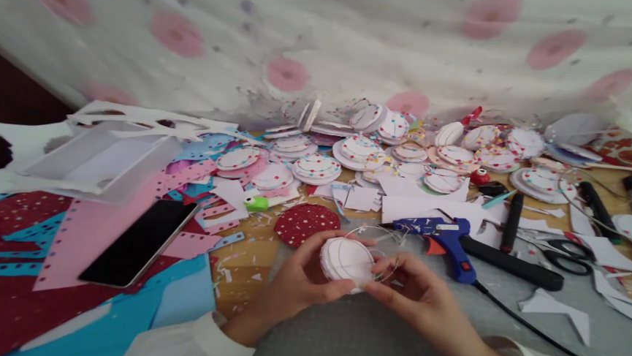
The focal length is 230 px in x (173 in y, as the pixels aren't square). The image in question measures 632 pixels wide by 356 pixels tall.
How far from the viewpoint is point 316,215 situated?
36.3cm

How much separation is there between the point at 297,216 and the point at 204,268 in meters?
0.151

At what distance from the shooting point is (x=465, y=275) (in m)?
0.260

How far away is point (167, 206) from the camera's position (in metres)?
0.755

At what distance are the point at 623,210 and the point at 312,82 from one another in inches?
24.89

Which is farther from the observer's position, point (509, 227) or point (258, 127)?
point (258, 127)

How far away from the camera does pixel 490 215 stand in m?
0.330

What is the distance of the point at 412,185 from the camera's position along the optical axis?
0.380 m

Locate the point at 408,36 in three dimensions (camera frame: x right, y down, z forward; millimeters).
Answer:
(146, -292, 355)

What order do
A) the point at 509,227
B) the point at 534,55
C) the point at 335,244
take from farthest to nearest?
the point at 534,55
the point at 509,227
the point at 335,244

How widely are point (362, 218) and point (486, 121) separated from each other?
0.406 meters

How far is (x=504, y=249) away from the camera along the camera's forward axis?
28.1 centimetres

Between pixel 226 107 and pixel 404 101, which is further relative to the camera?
pixel 226 107

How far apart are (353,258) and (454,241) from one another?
145 millimetres

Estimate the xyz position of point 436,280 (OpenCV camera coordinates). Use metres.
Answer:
(0.119, 0.134, 0.212)

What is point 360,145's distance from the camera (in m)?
0.402

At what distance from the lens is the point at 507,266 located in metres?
0.277

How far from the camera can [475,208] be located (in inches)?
13.47

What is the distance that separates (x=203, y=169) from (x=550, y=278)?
0.562 meters

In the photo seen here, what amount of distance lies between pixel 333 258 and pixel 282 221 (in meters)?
0.144

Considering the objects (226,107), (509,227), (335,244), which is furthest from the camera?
(226,107)

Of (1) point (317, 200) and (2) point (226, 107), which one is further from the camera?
(2) point (226, 107)

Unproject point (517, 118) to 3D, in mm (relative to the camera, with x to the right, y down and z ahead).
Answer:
(432, -168, 455)
